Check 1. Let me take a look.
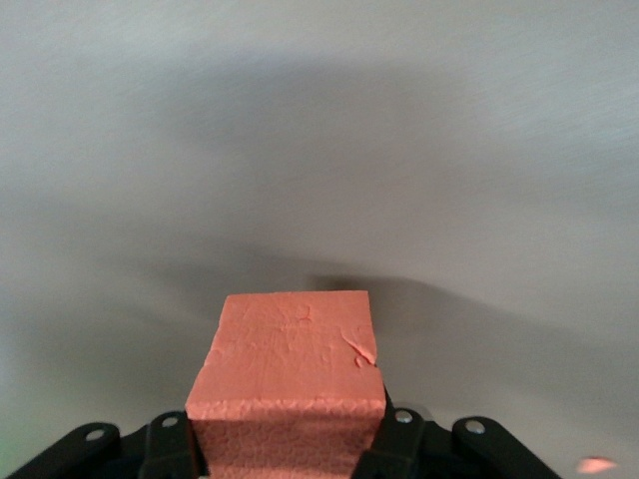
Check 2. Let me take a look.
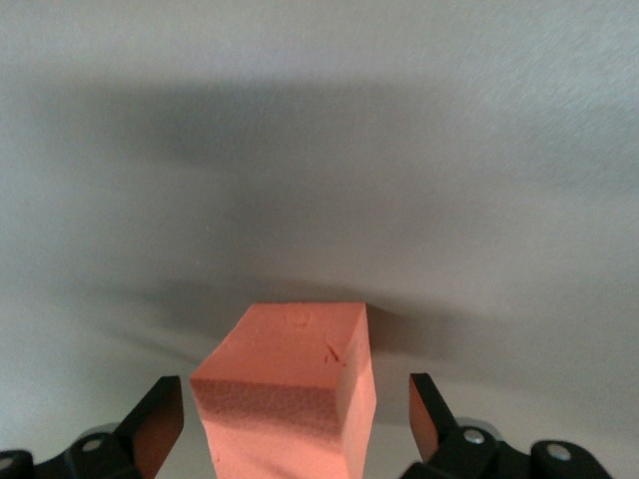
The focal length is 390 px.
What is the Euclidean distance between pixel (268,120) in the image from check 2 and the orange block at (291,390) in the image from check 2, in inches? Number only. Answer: 4.3
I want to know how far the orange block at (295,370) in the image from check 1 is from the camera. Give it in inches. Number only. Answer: 4.8
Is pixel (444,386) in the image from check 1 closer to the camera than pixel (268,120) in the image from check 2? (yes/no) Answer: No
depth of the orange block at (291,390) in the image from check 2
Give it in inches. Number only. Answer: 4.9
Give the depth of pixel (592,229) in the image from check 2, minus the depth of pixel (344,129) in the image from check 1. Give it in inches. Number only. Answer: -1.1
